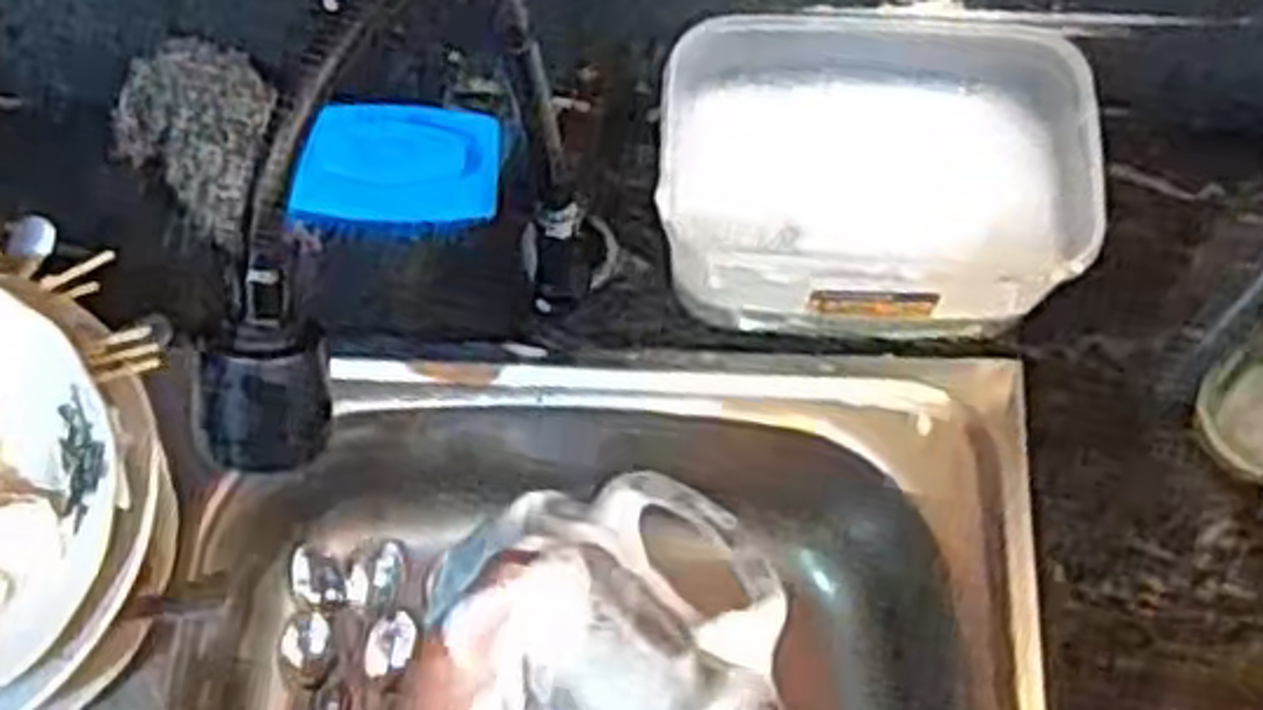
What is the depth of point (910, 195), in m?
0.664
